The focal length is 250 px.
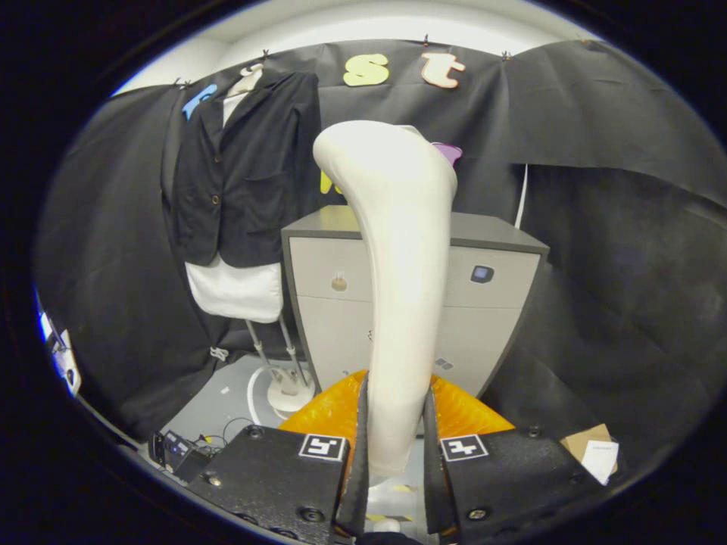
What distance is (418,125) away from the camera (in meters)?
0.822

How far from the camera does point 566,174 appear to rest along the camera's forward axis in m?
0.564

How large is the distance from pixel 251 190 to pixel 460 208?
2.722ft

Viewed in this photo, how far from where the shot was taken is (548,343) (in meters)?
0.703

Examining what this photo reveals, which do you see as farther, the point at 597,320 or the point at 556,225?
the point at 556,225

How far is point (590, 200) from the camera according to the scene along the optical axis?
48.6cm

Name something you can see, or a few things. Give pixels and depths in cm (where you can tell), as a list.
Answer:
- white garment steamer (400,266)
- white shirt (235,291): 60.5 cm
- black jacket (241,166): 49.3 cm
- paper (593,451)
- grey drawer cabinet (491,296): 40.0 cm

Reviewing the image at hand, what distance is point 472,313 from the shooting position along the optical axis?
0.419m

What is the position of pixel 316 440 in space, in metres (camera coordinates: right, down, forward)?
(-0.019, 0.064, 0.064)

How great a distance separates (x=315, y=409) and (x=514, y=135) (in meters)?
1.144

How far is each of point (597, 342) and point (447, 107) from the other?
115.0 cm

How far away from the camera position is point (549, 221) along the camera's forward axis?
0.705 meters

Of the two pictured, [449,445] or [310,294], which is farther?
[310,294]

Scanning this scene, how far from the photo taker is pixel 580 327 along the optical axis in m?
0.552

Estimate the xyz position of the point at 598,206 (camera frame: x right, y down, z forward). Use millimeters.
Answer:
(675, -242, 455)

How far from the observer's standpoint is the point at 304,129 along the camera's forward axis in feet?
1.584

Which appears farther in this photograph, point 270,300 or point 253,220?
point 270,300

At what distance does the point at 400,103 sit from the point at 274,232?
0.796 metres
